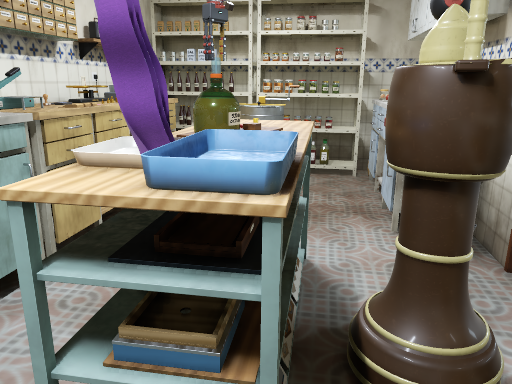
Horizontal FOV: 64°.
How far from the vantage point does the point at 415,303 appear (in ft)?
4.588

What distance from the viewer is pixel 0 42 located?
8.596 ft

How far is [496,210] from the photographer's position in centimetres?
258.8

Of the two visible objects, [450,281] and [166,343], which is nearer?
[166,343]

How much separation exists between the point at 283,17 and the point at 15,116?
144.66 inches

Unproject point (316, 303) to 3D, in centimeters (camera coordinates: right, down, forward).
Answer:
(30.2, 55.7, 202.6)

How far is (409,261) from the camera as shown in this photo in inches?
55.29

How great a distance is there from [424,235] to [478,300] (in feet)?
3.302

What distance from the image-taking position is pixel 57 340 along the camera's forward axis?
171.8cm

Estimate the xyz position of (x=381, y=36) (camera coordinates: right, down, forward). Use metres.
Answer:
(1.462, -1.812, 4.730)

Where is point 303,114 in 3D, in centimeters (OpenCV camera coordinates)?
(59.7, -97.4, 510.4)

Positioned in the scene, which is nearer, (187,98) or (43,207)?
(43,207)

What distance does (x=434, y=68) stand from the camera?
3.850 ft

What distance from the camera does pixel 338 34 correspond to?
476.2cm

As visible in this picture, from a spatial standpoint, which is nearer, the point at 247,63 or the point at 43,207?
the point at 43,207

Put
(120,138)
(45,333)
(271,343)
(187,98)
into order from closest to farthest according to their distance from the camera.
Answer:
(271,343)
(45,333)
(120,138)
(187,98)

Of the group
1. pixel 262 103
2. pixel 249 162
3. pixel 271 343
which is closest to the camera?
pixel 249 162

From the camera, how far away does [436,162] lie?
122.1 centimetres

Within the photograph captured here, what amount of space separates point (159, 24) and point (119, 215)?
161.82 inches

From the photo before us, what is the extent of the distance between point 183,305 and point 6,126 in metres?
1.438

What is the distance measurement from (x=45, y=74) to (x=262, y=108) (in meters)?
1.670

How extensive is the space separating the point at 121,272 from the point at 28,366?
1011 mm

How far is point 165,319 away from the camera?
1.040m
